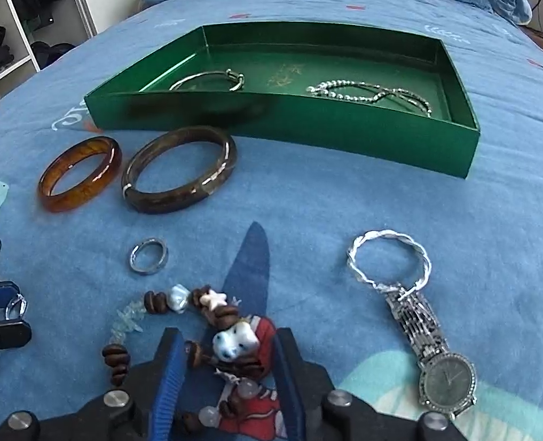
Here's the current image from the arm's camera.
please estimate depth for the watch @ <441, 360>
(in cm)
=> I'd estimate 10.6 centimetres.
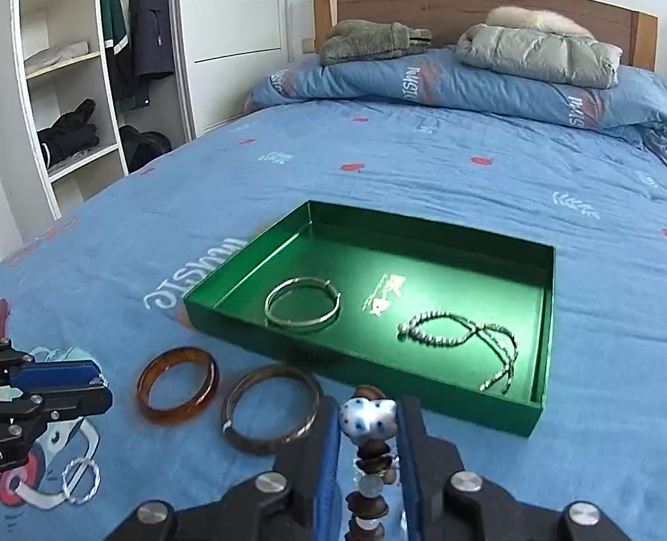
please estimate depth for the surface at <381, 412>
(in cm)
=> I'd estimate 11.1 centimetres.
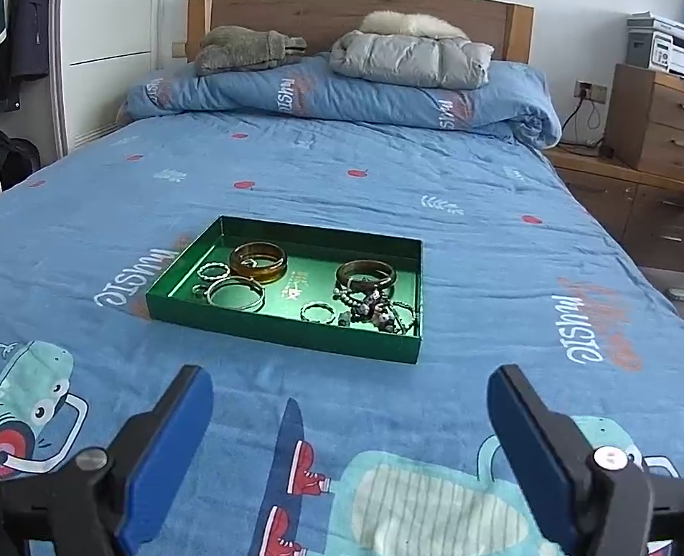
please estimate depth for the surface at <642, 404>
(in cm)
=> I'd estimate 37.1 centimetres.
